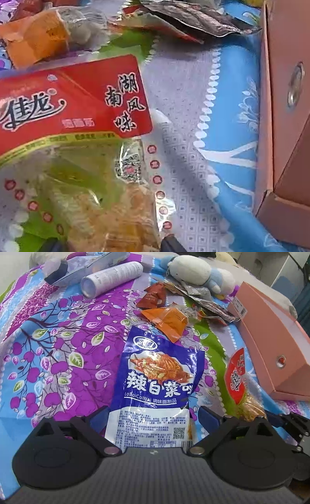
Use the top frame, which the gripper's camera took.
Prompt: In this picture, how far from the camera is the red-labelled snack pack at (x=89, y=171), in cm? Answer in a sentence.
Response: The distance from the camera to the red-labelled snack pack at (x=89, y=171) is 14.4 cm.

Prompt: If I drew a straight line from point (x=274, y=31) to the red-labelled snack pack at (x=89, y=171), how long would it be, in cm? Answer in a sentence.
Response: Point (x=274, y=31) and the red-labelled snack pack at (x=89, y=171) are 22.1 cm apart.

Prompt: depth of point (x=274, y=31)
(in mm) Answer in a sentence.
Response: The estimated depth of point (x=274, y=31) from the camera is 289 mm.

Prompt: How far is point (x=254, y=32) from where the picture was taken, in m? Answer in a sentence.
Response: Point (x=254, y=32) sits 0.343 m from the camera.

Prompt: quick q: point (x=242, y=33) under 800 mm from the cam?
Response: Yep.

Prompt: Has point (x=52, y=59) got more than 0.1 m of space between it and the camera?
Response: Yep.

